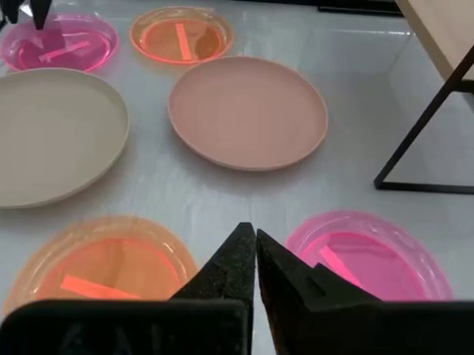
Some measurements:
Input: Do we move right or left to line up with the translucent pink plate @ (348, 241)?
Output: right
Input: Estimate the camera's range to the translucent pink plate @ (348, 241). Report lengths in inches.
Output: approximately 12.4 in
Input: how far from the beige plate @ (30, 138) are the gripper tips right now
Report lengths in inches.
Output: approximately 13.1 in
Input: my fingertips and the dusty-pink plate @ (249, 109): how far apart in inches?
Output: approximately 12.6 in
Input: in my own camera frame should I move up or down so I'm pointing straight at the translucent pink plate @ (348, 241)
Output: down
